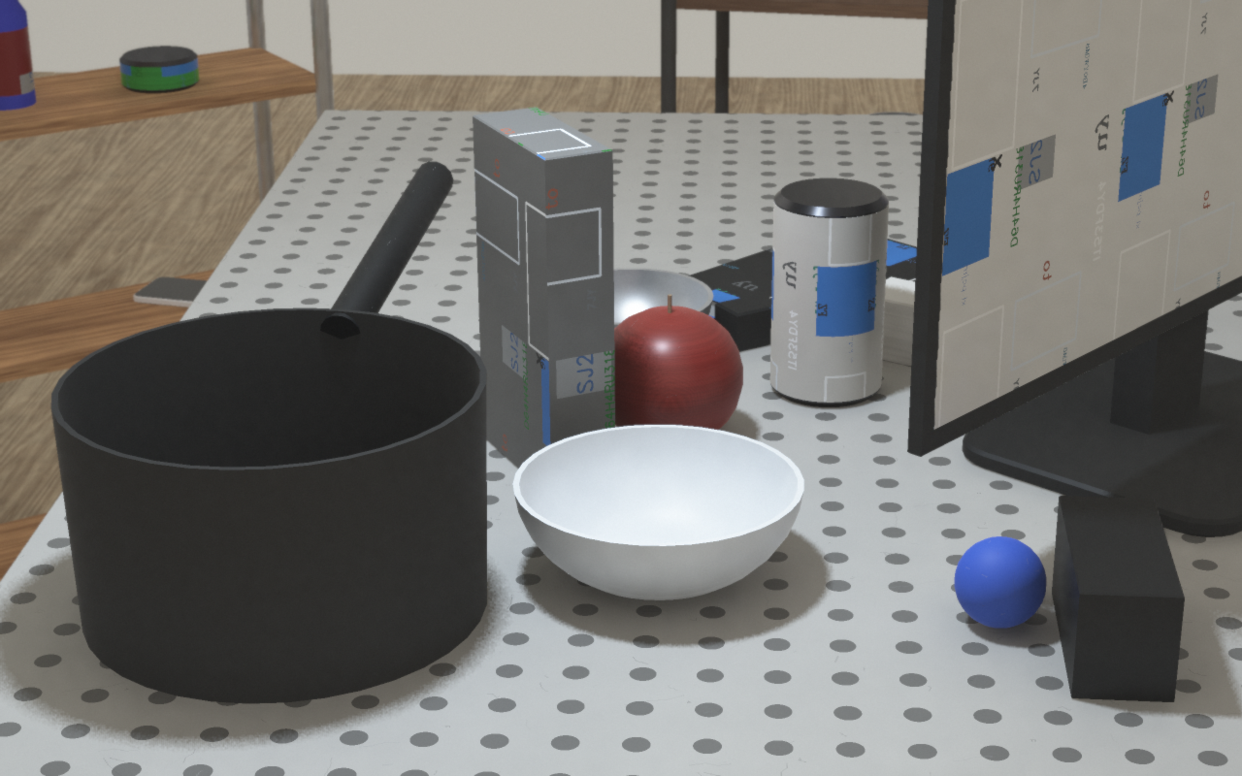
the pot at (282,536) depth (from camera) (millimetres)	954
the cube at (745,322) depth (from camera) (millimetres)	1375
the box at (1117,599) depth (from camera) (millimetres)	965
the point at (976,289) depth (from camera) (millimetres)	1042
